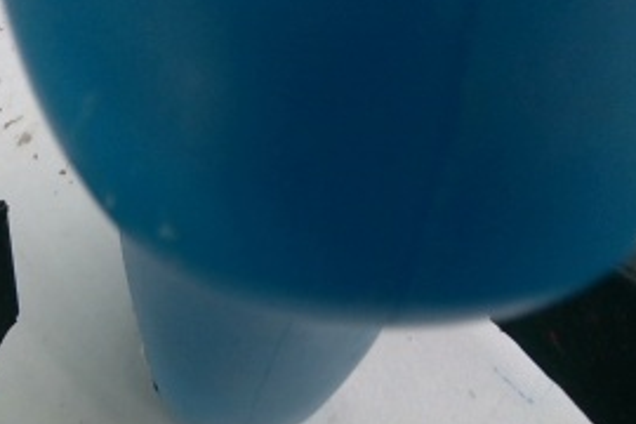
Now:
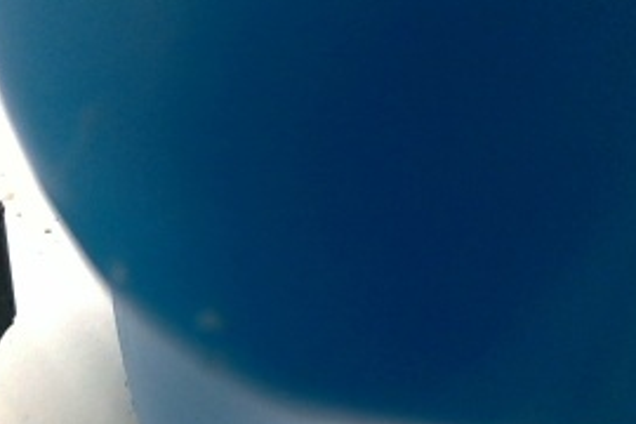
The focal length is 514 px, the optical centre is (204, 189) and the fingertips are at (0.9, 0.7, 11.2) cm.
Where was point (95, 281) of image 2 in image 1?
[96, 210]
